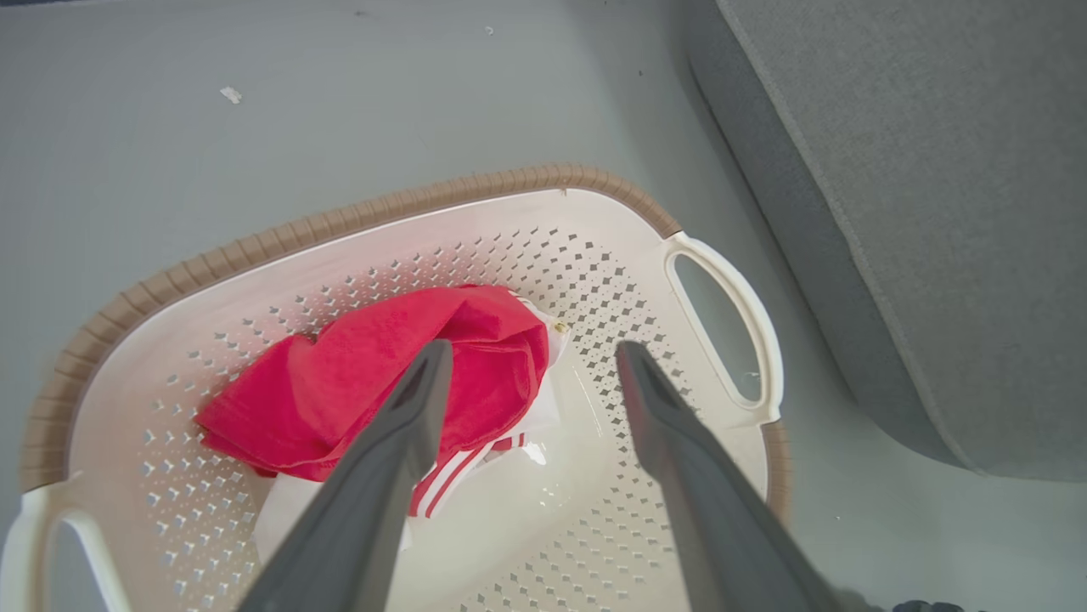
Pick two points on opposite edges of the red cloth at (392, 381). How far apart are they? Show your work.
True size ≈ 17.3 cm
Edge pixels: (199, 423), (548, 348)
Size in the image = √((548 − 199)² + (423 − 348)²) = 357 px
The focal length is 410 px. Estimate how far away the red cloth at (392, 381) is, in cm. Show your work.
Distance = focal length × true size / size in the image = 410 × 17.3 / 357 = 19.9 cm
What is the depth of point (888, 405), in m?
0.36
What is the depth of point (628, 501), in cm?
28.0
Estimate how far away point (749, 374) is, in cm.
41.5
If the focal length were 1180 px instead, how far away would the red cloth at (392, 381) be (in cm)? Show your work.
Distance = focal length × true size / size in the image = 1180 × 17.3 / 357 = 57.2 cm
